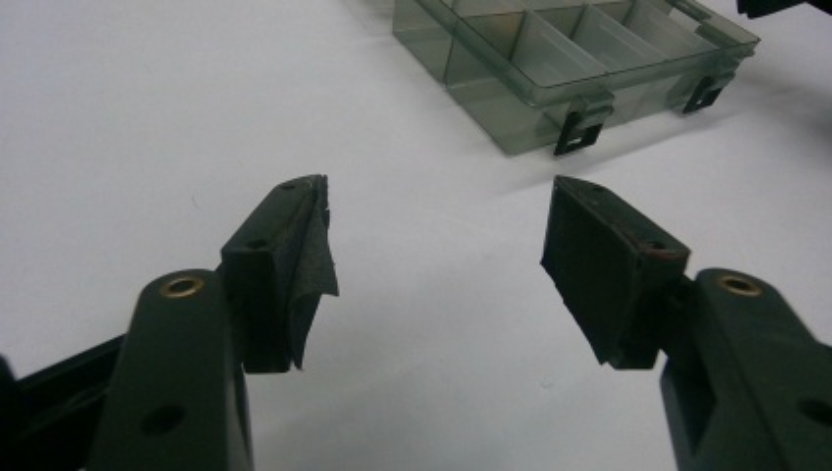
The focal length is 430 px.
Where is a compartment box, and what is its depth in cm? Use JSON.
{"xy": [556, 67], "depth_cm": 22.7}
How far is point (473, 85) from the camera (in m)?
0.220
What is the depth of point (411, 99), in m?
0.232
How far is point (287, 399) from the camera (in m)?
0.127
